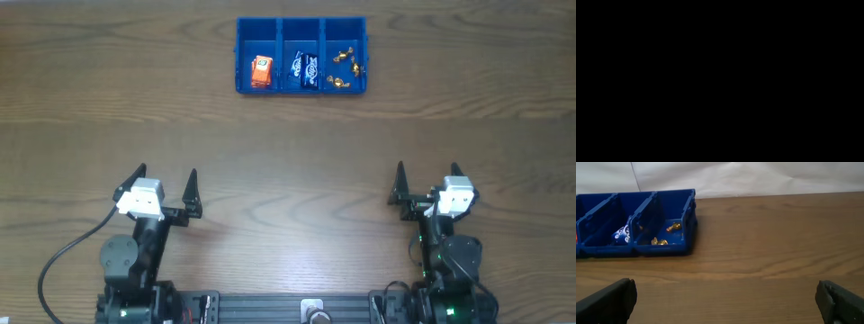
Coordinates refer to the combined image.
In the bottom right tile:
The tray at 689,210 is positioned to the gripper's left.
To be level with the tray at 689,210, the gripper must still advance 28 cm.
